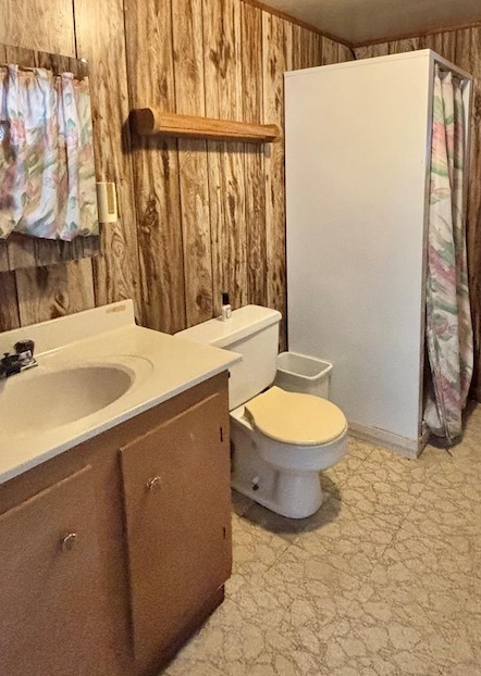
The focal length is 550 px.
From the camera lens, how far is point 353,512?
7.76ft

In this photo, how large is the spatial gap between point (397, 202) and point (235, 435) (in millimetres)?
1292

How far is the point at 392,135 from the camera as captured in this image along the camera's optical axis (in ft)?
8.23

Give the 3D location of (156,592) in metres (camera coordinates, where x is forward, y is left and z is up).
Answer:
(1.51, 0.23, -0.70)

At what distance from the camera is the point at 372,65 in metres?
2.49

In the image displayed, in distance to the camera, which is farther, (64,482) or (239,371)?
(239,371)

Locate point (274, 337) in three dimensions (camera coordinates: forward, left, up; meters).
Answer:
(2.54, -0.15, 0.00)

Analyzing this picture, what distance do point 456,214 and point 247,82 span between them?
3.89 ft

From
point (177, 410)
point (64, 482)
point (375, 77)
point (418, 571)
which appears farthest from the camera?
point (375, 77)

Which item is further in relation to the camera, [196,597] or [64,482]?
[196,597]

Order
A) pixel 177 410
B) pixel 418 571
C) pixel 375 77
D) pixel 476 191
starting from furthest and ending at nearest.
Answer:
pixel 476 191 > pixel 375 77 > pixel 418 571 > pixel 177 410

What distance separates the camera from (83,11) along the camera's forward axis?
1711mm

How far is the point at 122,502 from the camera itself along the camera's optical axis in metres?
1.35

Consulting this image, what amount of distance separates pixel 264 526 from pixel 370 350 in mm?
1042

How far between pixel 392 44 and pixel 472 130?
2.29 ft

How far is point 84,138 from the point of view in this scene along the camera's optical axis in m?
1.67

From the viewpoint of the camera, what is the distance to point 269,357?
251cm

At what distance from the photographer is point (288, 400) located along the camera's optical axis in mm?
2411

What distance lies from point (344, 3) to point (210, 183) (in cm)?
107

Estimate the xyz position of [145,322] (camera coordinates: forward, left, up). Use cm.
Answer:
(214, 38, 6)

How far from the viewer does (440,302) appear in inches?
105

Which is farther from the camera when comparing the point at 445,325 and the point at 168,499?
the point at 445,325

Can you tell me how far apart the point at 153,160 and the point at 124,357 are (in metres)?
0.82
